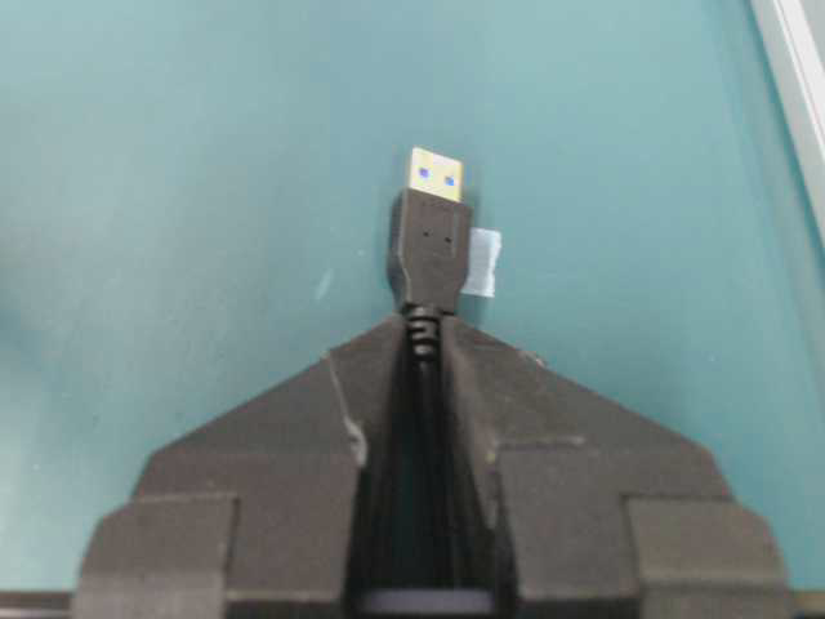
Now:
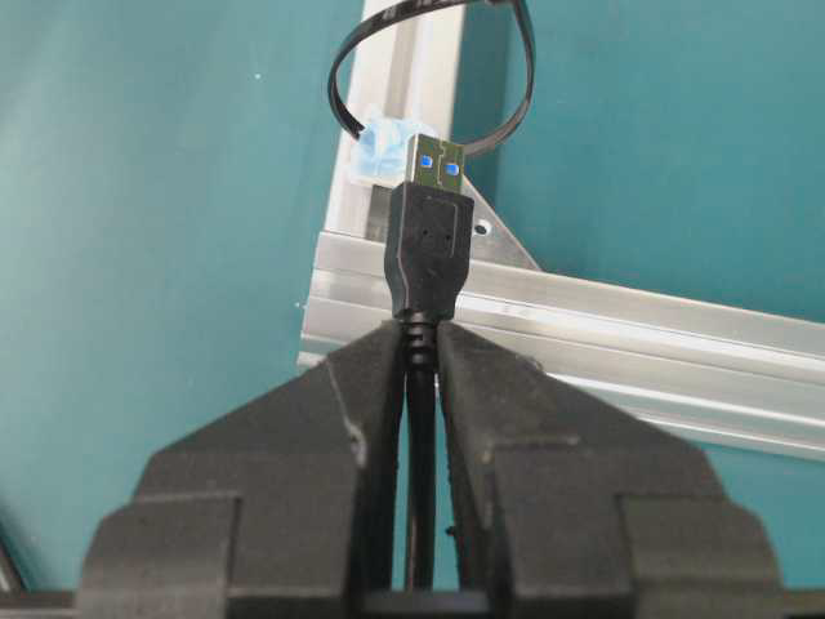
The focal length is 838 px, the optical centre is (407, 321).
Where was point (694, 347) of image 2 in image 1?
out of view
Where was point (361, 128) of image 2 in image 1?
out of view
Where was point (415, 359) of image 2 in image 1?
moved
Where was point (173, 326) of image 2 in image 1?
out of view
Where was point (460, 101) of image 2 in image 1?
out of view
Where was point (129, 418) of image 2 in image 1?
out of view
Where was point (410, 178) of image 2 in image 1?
moved
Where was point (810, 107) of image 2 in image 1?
out of view
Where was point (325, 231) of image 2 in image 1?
out of view
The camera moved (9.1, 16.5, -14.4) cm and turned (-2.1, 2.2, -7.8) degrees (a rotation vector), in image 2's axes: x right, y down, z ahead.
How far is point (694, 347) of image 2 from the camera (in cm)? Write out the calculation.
In image 1: out of view, so can't triangulate
Estimated depth ≈ 22.3 cm
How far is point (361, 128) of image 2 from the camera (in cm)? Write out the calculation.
In image 1: out of view, so can't triangulate
Estimated depth ≈ 21.7 cm
